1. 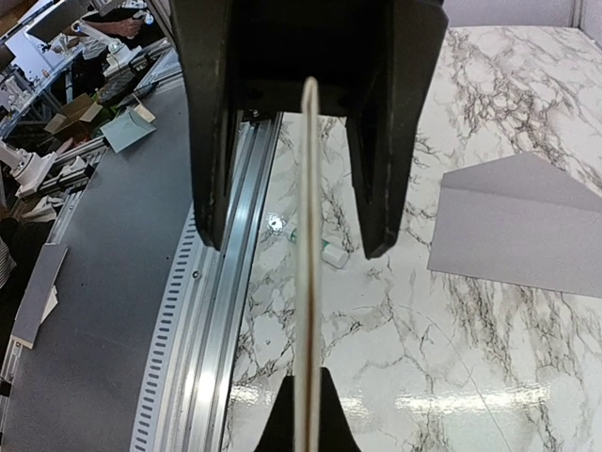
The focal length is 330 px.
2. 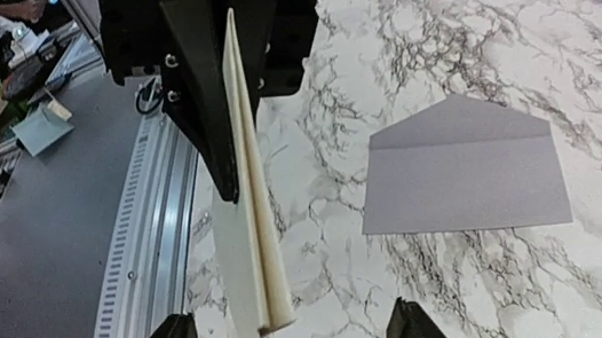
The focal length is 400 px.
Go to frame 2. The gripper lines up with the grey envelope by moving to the right.
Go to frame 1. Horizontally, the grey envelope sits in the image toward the right.
